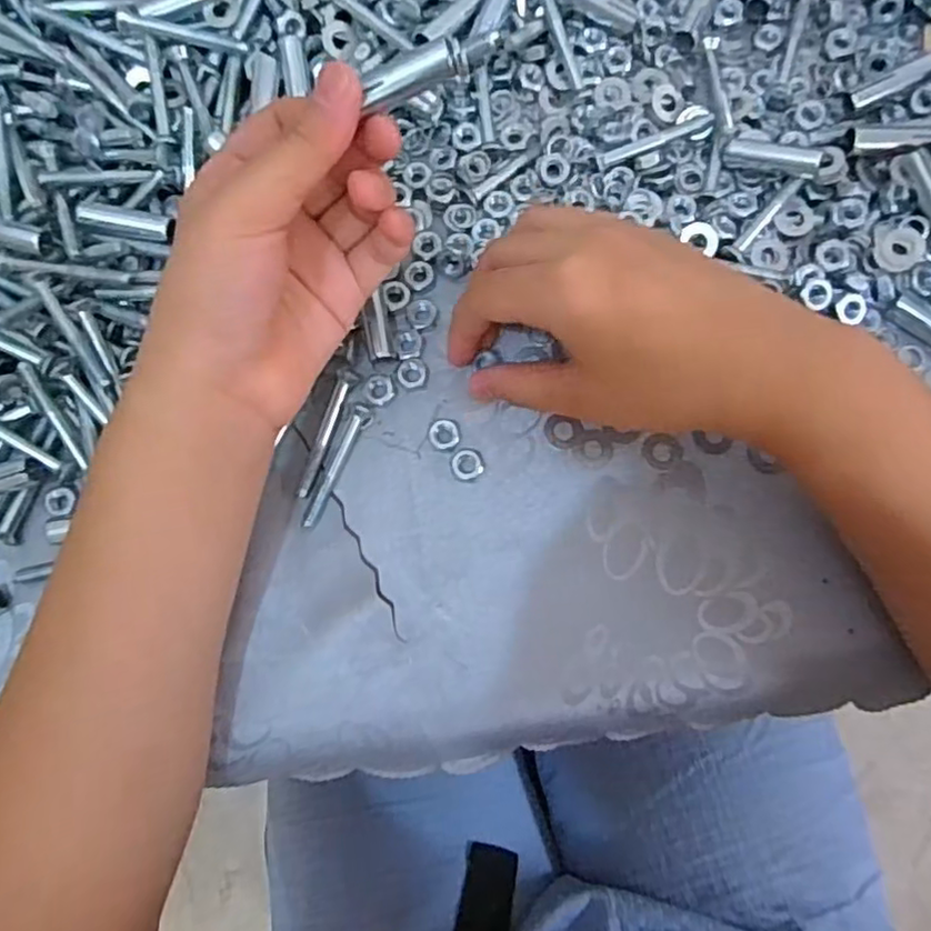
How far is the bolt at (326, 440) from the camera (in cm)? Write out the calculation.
Endpoints: (350, 371), (299, 498)
Actual size ≈ 5.8 cm
Apparent size = √((350 − 299)² + (498 − 371)²) = 137 px
Focal length ≈ 720 px
Distance = focal length × actual size / apparent size = 720 × 5.8 / 137 = 30.5 cm
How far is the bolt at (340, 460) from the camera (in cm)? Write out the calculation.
Endpoints: (364, 408), (304, 527)
Actual size ≈ 5.6 cm
Apparent size = √((364 − 304)² + (527 − 408)²) = 133 px
Distance = focal length × actual size / apparent size = 720 × 5.6 / 133 = 30.3 cm
